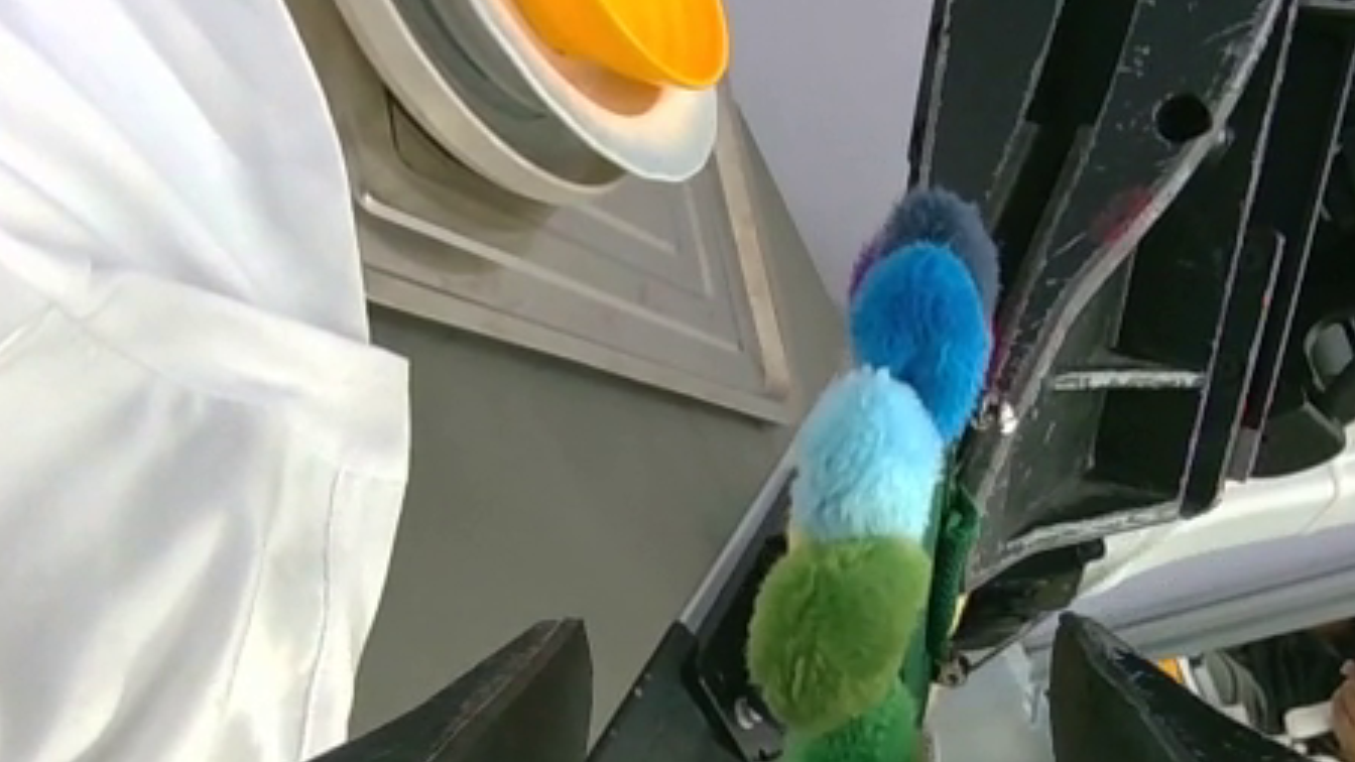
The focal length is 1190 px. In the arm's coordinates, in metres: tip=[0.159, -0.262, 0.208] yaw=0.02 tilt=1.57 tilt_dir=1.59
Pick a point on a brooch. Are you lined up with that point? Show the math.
Brooch: at (857, 612)
Where the gripper would land if lowered vertically: (812, 644)
Error right in the picture ≈ -0.024 m, ignoring height (the point only appears right of the landing spot because of the viewpoint)
Error up in the picture ≈ -0.017 m, ignoring height (the point only appears above the landing spot because of the viewpoint)
Picture right, in the arm's axes = (cos(yaw), sin(yaw)) = (cos(0.02), sin(0.02)) = (1.000, 0.020)
Picture up, in the arm's axes = (-sin(yaw), cos(yaw)) = (-0.020, 1.000)
Move = error right × picture right + error up × picture up = -0.024 × (1.000, 0.020) + (-0.017) × (-0.020, 1.000) = (-0.024, -0.017) m
Target = tip + move = (0.159, -0.262) + (-0.024, -0.017) = (0.135, -0.279) m
Distance to move = √((-0.024)² + (-0.017)²) = 0.029 m
Lined up (within 0.02 m)? 0.029 ≥ 0.02, so no
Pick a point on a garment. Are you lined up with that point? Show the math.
Garment: at (31, 367)
Where the gripper would land if lowered vertically: (812, 644)
Error right in the picture ≈ -0.045 m
Error up in the picture ≈ 0.110 m
Picture right, in the arm's axes = (cos(yaw), sin(yaw)) = (cos(0.02), sin(0.02)) = (1.000, 0.020)
Picture up, in the arm's axes = (-sin(yaw), cos(yaw)) = (-0.020, 1.000)
Move = error right × picture right + error up × picture up = -0.045 × (1.000, 0.020) + 0.110 × (-0.020, 1.000) = (-0.047, 0.109) m
Target = tip + move = (0.159, -0.262) + (-0.047, 0.109) = (0.112, -0.153) m
Distance to move = √((-0.047)² + 0.109²) = 0.119 m
Lined up (within 0.02 m)? 0.119 ≥ 0.02, so no
